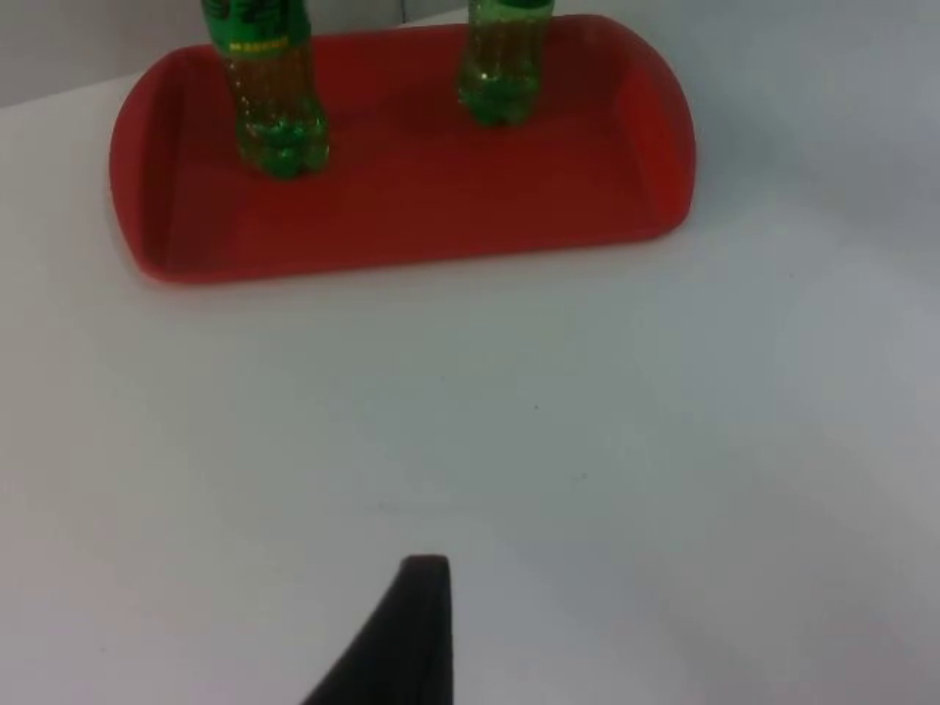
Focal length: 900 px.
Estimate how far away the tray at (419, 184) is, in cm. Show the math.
Real size ≈ 38.0 cm
Edges: (110, 173), (689, 118)
Size in pixels = √((689 − 110)² + (173 − 118)²) = 582 px
Distance = focal length × real size ÷ size in pixels = 900 × 38.0 ÷ 582 = 58.8 cm
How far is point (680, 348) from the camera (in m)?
0.516
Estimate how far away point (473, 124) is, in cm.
64.9
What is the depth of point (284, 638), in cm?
40.7
